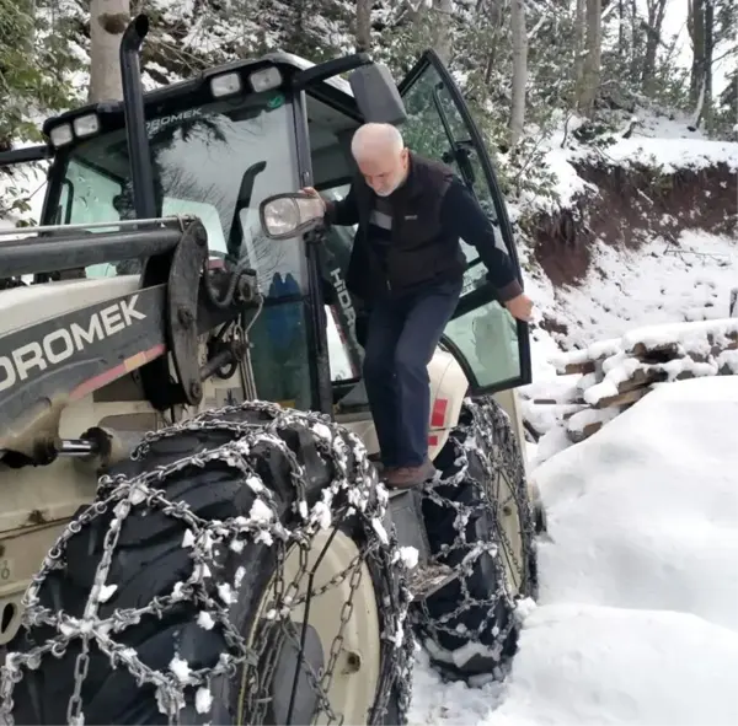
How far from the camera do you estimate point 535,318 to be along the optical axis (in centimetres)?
1367

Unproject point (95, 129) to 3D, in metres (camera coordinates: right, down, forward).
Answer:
(-1.06, -0.90, 3.24)

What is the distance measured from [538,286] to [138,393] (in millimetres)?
13058

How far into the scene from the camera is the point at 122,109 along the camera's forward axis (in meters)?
3.20

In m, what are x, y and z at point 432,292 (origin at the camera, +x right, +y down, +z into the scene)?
(0.23, -0.26, 3.07)

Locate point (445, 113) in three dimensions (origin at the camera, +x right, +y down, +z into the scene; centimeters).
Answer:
(32, -103, 344)

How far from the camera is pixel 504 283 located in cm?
308

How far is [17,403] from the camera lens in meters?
1.75

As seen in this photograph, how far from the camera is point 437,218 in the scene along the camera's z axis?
300 cm

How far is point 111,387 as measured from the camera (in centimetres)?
229

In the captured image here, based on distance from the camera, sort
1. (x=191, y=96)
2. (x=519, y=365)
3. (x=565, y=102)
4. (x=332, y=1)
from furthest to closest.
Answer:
(x=565, y=102), (x=332, y=1), (x=519, y=365), (x=191, y=96)

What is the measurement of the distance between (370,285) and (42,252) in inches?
59.5

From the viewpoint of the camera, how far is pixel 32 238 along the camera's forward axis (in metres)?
1.96

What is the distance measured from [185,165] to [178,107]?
0.21 meters

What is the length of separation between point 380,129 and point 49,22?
9.52 m

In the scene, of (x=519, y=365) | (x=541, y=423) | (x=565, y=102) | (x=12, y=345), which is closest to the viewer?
(x=12, y=345)

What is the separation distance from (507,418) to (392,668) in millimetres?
2110

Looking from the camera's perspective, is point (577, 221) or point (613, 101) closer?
point (577, 221)

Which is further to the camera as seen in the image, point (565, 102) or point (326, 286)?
point (565, 102)

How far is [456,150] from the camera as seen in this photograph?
3516 mm

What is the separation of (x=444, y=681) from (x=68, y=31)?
9655 millimetres

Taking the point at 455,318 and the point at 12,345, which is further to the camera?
the point at 455,318

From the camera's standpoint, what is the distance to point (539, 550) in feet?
13.8
